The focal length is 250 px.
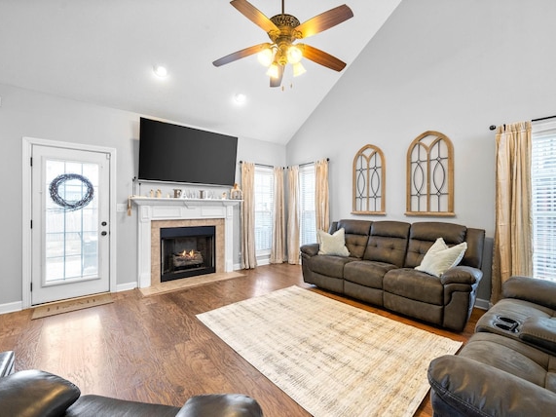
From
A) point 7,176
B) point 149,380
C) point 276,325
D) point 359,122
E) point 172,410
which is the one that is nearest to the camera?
point 172,410

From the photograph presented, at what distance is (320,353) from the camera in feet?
7.05

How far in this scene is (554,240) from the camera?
263 centimetres

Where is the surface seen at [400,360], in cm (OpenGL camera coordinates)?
(100, -123, -202)

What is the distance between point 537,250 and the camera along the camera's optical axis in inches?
107

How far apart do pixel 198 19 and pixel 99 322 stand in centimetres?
368

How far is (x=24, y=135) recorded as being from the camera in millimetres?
3241

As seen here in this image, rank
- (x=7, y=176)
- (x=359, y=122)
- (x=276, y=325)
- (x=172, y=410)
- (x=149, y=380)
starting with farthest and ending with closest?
(x=359, y=122), (x=7, y=176), (x=276, y=325), (x=149, y=380), (x=172, y=410)

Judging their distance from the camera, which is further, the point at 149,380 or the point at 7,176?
the point at 7,176

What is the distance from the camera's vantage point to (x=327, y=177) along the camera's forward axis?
492cm

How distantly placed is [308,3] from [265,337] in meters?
3.95

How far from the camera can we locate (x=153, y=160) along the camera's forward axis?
403 centimetres

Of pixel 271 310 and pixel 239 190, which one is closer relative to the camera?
pixel 271 310

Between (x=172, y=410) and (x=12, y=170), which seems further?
(x=12, y=170)

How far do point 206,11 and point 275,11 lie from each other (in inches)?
33.5

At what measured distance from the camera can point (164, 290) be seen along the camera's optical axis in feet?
12.6

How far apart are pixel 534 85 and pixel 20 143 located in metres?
6.04

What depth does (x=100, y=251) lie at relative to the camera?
12.3 feet

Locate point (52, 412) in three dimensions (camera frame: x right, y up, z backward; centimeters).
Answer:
(-68, -62, -78)

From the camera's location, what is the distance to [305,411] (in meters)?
1.56

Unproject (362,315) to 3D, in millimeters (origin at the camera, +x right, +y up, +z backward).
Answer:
(975, -1223, -2879)

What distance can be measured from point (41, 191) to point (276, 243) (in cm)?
392

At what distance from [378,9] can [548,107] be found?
252 cm
